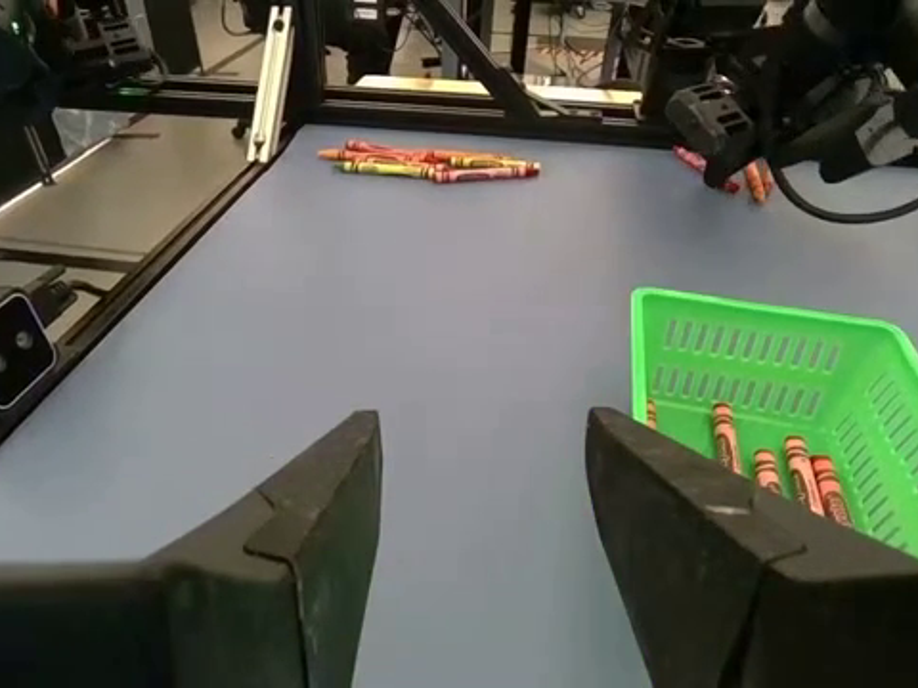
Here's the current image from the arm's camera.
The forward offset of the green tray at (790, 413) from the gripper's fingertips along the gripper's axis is 17 cm.
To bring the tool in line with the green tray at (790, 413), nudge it right.
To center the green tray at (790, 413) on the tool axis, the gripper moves 16 cm right and 8 cm down.
